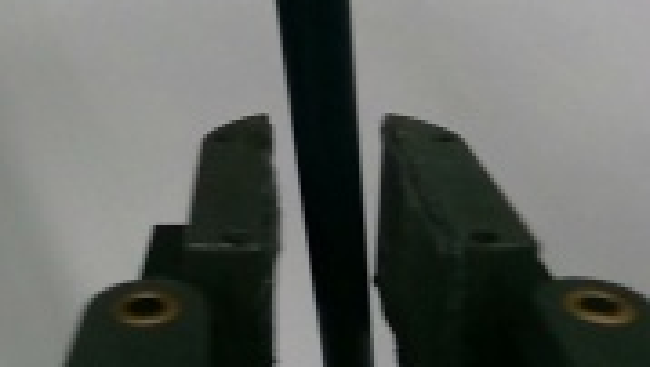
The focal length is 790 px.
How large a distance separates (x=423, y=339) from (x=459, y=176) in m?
0.018

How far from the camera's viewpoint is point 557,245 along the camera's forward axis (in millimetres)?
220

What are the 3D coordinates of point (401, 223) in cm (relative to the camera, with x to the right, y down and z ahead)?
(0.8, 0.4, 8.8)

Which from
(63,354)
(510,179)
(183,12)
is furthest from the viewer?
(183,12)

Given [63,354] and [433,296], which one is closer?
[433,296]

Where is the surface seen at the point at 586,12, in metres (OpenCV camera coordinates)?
(0.091, -0.060, 0.281)

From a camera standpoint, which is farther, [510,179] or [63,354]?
[510,179]

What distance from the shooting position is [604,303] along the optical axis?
74mm

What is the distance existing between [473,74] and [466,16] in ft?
0.094

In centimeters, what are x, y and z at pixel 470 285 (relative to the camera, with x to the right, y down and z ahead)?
(1.3, 0.9, 7.6)

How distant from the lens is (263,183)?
0.086 meters

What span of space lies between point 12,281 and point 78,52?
86mm

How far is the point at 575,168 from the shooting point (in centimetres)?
23.8

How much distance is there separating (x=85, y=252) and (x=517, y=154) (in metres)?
0.128

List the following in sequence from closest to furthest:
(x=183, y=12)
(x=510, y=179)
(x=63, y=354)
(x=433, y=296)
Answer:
(x=433, y=296)
(x=63, y=354)
(x=510, y=179)
(x=183, y=12)

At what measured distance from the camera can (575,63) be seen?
10.43 inches

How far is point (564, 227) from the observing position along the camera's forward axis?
225 millimetres

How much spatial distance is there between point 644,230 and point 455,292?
167 millimetres

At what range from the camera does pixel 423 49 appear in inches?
10.41

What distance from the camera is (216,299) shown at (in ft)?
0.241

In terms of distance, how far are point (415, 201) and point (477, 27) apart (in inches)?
7.85

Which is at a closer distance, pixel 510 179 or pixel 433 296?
pixel 433 296

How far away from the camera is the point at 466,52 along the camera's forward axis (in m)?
0.265
